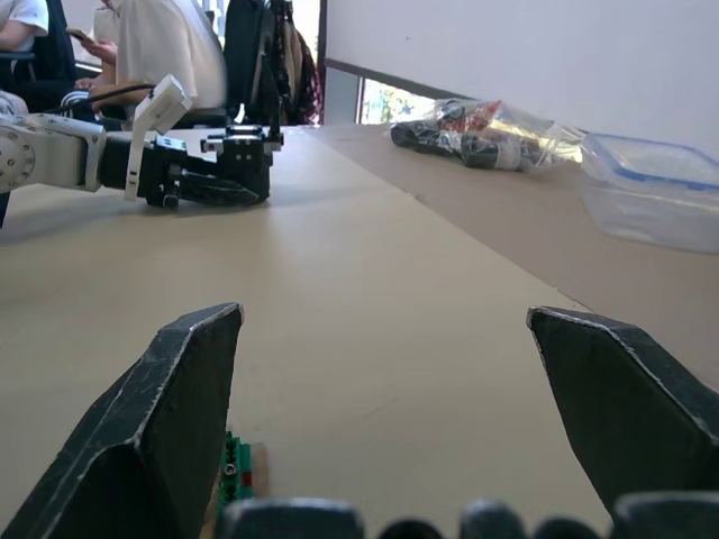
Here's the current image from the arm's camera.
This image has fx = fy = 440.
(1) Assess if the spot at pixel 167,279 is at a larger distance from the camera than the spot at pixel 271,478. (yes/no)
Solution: Yes.
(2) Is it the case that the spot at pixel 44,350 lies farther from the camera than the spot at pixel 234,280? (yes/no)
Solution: No.
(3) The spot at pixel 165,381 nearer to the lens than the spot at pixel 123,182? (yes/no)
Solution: Yes.
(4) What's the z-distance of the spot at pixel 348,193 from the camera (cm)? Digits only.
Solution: 51.7
